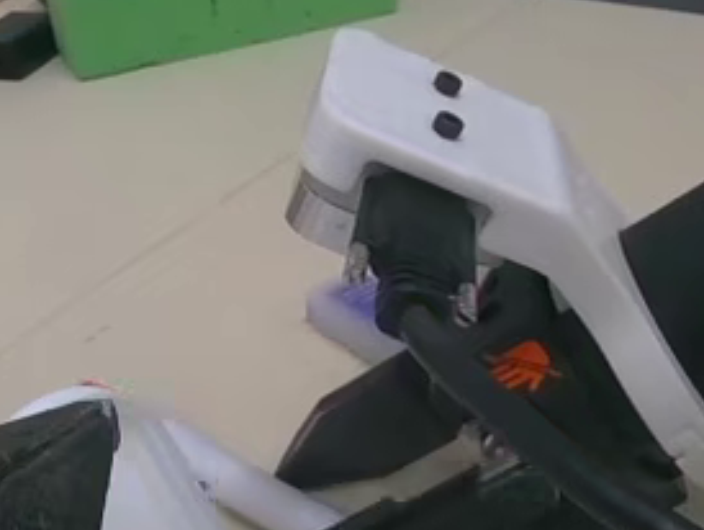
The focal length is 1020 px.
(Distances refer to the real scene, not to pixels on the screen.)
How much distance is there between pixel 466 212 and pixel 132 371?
0.646 ft

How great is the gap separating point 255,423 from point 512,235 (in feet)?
0.502

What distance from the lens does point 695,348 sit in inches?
7.17

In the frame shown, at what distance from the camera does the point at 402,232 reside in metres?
0.153

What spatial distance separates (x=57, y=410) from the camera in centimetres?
9.6

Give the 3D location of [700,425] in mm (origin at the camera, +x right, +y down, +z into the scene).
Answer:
(62, 29, 180)

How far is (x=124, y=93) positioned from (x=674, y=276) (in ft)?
1.418

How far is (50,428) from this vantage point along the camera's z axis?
0.089 meters

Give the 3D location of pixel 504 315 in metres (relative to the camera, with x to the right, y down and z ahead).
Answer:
(0.030, 0.010, 0.200)

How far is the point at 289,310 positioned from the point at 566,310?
0.174m

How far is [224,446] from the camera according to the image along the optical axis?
284mm

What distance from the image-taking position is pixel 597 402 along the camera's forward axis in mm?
192

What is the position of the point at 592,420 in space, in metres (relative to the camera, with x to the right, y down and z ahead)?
(0.046, 0.030, 0.194)

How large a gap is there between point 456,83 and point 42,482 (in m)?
0.123

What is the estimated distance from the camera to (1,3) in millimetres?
732

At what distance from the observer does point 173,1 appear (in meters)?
0.587

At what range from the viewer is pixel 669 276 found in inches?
7.30
